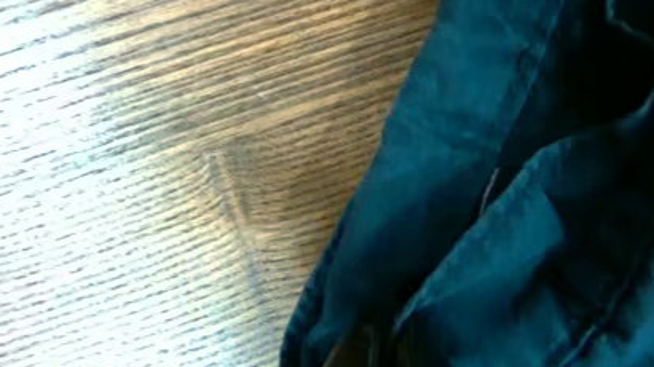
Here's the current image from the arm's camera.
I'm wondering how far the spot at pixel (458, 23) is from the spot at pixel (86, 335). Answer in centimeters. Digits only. 10.2
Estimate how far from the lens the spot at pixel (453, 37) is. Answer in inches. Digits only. 3.8
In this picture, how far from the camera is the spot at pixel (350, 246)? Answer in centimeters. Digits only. 10.6
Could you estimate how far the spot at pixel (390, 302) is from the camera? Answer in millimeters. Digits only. 103
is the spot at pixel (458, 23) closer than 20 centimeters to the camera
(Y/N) Y
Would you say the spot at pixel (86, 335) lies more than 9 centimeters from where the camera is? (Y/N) Y
